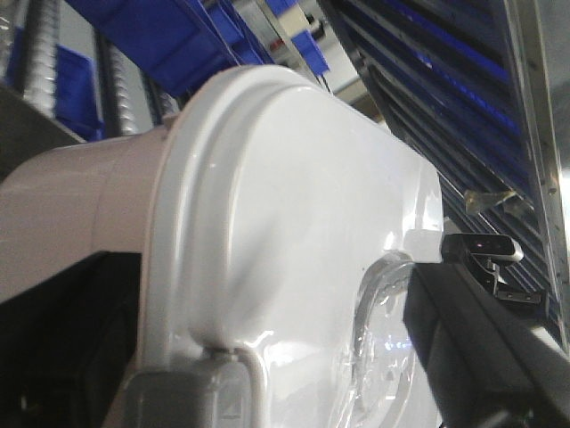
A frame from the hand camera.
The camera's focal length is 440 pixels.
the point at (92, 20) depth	792 mm.
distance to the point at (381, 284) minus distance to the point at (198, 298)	70 mm.
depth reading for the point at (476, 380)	73 mm.
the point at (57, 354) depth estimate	73 mm.
